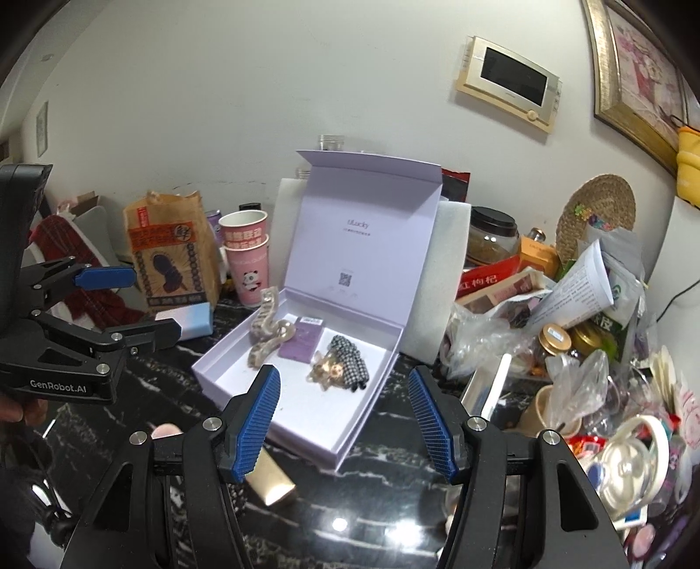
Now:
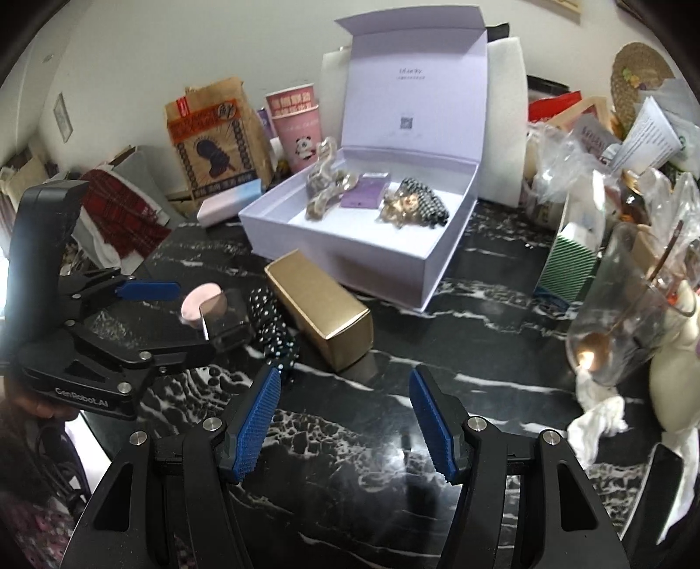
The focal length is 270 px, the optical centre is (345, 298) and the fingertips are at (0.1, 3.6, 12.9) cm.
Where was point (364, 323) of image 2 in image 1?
[291, 493]
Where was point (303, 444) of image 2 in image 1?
[255, 555]
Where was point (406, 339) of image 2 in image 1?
[323, 492]
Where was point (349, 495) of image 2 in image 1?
out of view
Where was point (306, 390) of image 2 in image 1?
[254, 522]
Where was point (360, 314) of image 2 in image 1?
[289, 490]
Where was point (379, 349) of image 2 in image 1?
[303, 498]
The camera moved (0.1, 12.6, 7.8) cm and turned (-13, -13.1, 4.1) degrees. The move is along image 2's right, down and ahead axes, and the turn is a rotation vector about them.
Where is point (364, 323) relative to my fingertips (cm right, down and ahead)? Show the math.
Match in image 1: (291, 493)
Lens distortion: too large to triangulate
Depth by eye ≈ 18.3 cm
Right of the camera = (x - centre x) · depth / focal length = (364 - 345) · 18.3 / 270 = 1.3 cm
Down from the camera = (y - centre y) · depth / focal length = (323 - 298) · 18.3 / 270 = 1.7 cm
From the fingertips = (right, down, depth) - fingertips = (1.3, 1.7, 18.3) - (0.1, 3.6, 12.9) = (1.2, -1.9, 5.4) cm
Between the fingers? no
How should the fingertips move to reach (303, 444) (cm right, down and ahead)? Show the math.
Match in image 1: (255, 555)
Lens distortion: too large to triangulate
Depth by eye ≈ 16.8 cm
Right of the camera ≈ -2.9 cm
Down from the camera ≈ 10.2 cm
From the fingertips = (right, down, depth) - fingertips = (-2.9, 10.2, 16.8) - (0.1, 3.6, 12.9) = (-3.0, 6.6, 3.9) cm
Between the fingers? no
